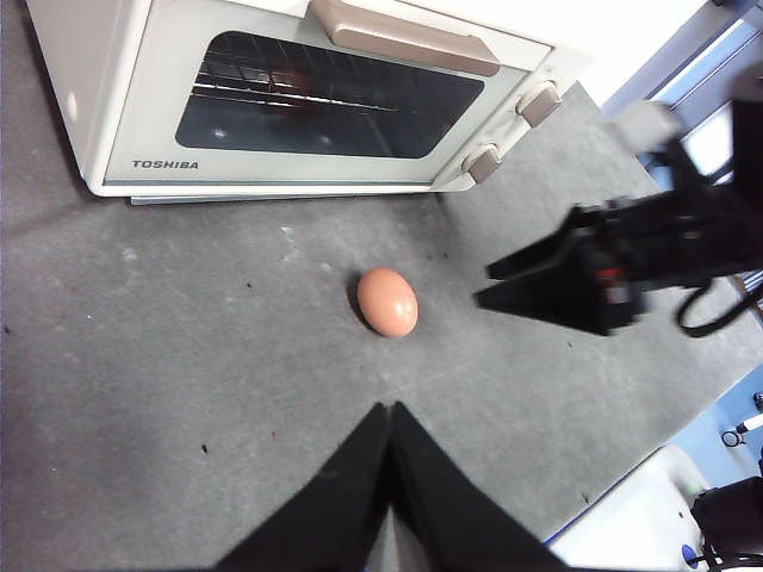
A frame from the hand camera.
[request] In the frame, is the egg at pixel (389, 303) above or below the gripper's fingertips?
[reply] above
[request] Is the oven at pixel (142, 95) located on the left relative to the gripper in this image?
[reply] yes
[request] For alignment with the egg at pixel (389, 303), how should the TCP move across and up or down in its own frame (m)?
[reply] 0.002 m to the left, 0.088 m down
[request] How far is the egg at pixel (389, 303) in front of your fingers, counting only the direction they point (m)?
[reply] ~0.284 m
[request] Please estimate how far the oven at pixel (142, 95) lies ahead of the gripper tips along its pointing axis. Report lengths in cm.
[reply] ~19.7 cm
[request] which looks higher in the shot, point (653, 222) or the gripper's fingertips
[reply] point (653, 222)
